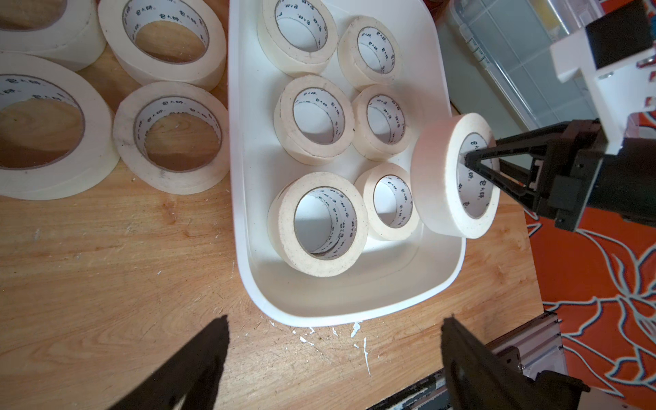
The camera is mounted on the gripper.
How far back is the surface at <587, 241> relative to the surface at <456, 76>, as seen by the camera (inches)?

Around 4.1 inches

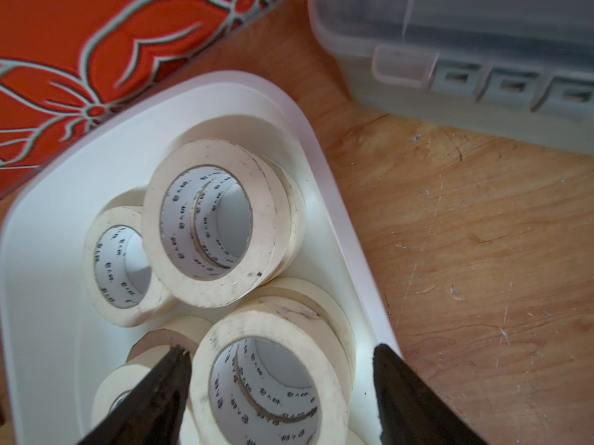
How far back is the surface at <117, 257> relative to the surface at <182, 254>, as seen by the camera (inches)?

Around 2.9 inches

